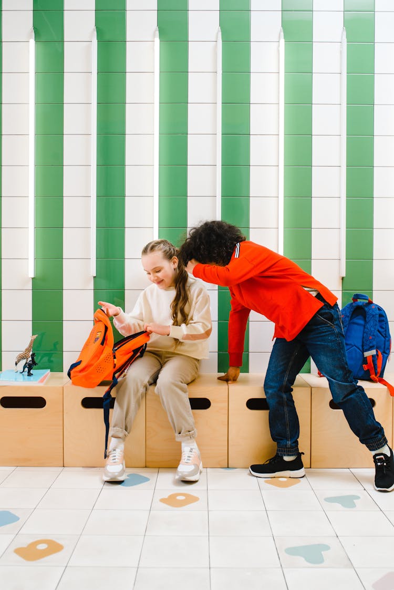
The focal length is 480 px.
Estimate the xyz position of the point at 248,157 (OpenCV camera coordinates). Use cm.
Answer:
(29, -78, 276)

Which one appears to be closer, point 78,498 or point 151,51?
point 78,498

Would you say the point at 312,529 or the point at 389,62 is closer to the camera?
the point at 312,529

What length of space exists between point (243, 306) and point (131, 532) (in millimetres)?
1196

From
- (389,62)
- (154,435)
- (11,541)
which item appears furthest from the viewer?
(389,62)

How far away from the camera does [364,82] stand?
2.76 meters

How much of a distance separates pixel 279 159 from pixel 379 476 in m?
1.70

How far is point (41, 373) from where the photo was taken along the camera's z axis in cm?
252

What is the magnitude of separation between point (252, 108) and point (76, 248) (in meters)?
1.28

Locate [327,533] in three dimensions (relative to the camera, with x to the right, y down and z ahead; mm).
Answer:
(456, 837, 1697)

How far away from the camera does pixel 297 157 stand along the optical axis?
2775 mm

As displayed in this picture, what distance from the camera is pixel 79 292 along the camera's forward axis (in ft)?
9.12

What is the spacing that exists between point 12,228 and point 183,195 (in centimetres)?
100

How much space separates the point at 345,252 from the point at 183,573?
1.94 m

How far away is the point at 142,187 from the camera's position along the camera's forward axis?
2.77 meters

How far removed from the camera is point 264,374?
8.79 feet

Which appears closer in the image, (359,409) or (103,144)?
(359,409)

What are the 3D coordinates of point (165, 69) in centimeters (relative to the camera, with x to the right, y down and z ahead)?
(-18, -128, 275)

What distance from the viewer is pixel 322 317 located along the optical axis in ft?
7.10

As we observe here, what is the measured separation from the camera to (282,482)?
7.09 feet

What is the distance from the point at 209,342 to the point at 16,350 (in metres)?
1.11

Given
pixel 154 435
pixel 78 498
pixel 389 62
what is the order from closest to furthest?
pixel 78 498 → pixel 154 435 → pixel 389 62

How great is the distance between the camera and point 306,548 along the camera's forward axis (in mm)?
1596
